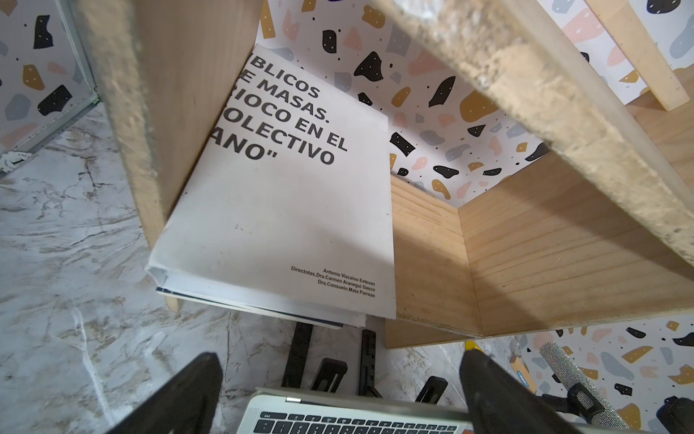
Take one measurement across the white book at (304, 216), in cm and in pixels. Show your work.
True size ≈ 15.4 cm
Endpoints: (197, 162), (393, 261)
Apparent size = sqrt((393 - 197)^2 + (261 - 162)^2) = 220 px
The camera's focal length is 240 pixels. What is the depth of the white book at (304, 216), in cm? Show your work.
Distance = focal length * true size / apparent size = 240 * 15.4 / 220 = 16.8 cm
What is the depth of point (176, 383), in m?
0.074
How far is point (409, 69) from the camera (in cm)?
35.5
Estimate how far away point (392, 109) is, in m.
0.407
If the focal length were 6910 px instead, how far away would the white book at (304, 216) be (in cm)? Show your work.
Distance = focal length * true size / apparent size = 6910 * 15.4 / 220 = 483.7 cm
